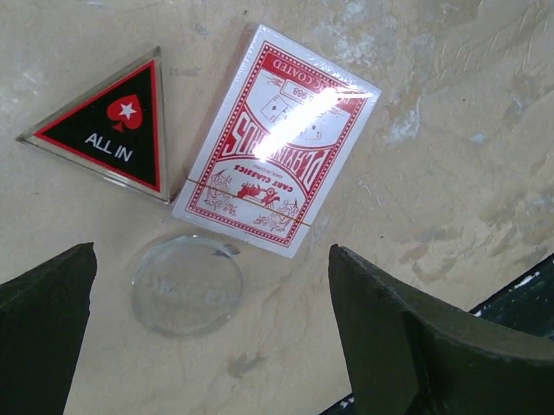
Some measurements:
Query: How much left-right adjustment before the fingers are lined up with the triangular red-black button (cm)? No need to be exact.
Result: Best guess: 5 cm left.
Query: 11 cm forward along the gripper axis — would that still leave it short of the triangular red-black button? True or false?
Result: False.
